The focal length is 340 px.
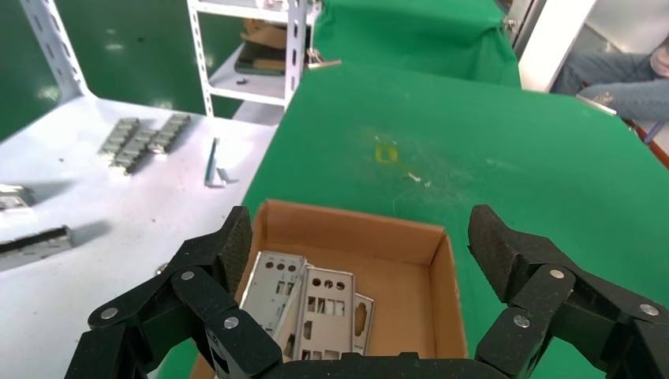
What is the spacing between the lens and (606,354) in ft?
0.32

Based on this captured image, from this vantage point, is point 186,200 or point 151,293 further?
point 186,200

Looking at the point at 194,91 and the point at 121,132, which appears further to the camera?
the point at 194,91

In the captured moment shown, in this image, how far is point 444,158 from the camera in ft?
1.61

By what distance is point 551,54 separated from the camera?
5.236ft

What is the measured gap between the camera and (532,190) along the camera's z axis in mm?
457

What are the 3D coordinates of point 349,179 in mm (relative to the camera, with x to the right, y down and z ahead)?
(18, -18, 438)

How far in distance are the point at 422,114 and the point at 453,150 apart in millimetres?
102

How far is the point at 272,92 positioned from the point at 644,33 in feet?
9.18

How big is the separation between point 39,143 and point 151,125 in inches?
7.00

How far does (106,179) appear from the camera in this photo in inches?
21.31

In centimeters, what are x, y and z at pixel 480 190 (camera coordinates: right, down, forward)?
(18.9, -0.4, 44.7)

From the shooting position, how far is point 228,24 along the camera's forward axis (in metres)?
2.32

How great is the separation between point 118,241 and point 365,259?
34.3 centimetres

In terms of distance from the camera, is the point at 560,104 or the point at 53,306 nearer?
the point at 53,306

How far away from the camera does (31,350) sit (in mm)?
356

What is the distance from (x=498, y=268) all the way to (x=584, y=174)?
47.8 cm

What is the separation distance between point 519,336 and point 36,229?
0.59 meters

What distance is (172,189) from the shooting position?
53.8 cm

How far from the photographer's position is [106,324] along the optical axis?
0.289 ft

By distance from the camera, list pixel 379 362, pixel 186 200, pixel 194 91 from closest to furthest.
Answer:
pixel 379 362, pixel 186 200, pixel 194 91

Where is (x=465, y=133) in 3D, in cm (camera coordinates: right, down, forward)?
(20.6, -9.5, 54.3)

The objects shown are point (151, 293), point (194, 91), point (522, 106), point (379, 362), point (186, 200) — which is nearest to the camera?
point (379, 362)
